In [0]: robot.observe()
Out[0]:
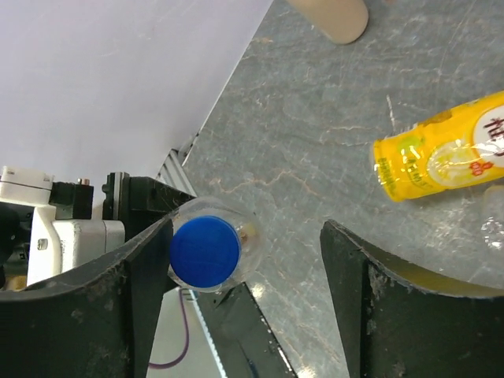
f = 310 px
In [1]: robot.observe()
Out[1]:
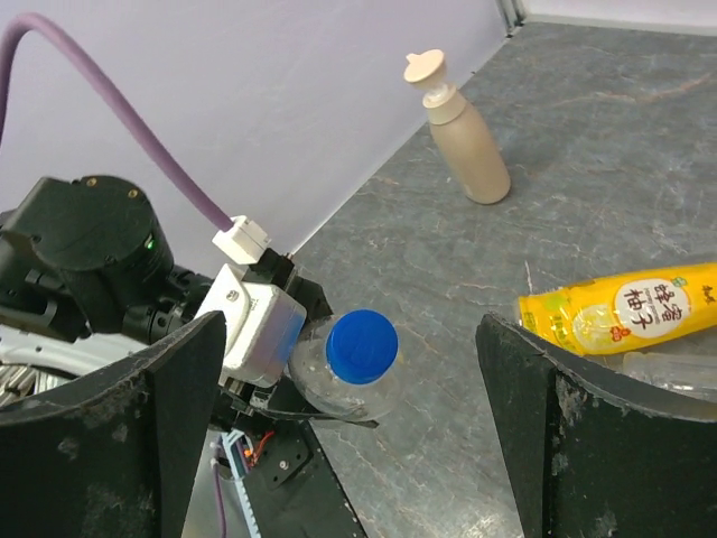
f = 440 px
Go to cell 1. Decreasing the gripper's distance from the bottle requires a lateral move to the right.
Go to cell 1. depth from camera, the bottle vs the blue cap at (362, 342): farther
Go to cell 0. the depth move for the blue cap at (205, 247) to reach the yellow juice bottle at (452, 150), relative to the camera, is farther
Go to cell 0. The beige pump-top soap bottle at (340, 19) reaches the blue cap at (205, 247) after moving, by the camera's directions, 13.3 centimetres left, 24.2 centimetres down and 26.1 centimetres back.
